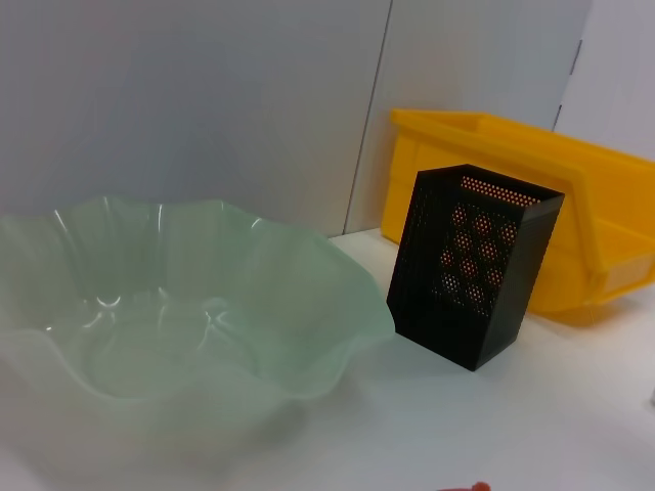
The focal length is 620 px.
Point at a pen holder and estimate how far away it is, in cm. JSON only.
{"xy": [473, 266], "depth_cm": 38.0}
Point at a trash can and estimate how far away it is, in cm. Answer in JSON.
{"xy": [512, 165], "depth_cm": 47.7}
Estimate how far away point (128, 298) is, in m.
0.391
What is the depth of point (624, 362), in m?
0.439
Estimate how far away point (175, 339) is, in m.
0.365
